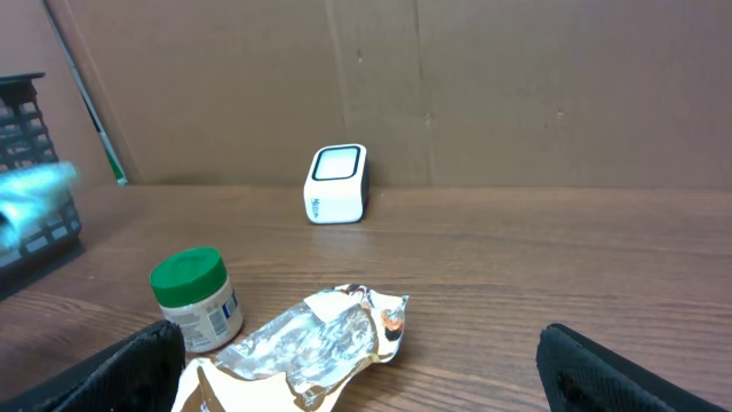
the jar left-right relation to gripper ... left
